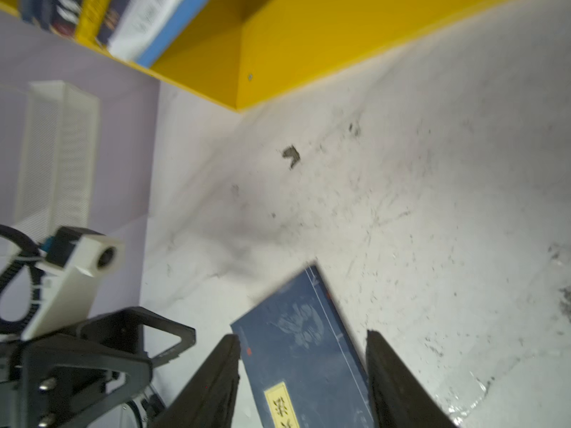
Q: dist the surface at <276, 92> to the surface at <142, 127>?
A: roughly 21.1 inches
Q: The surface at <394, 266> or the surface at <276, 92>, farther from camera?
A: the surface at <276, 92>
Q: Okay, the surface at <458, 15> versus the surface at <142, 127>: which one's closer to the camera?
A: the surface at <458, 15>
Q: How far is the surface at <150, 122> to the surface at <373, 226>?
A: roughly 27.7 inches
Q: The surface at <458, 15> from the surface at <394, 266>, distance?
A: roughly 7.3 inches
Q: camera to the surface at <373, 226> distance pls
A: roughly 8.4 inches
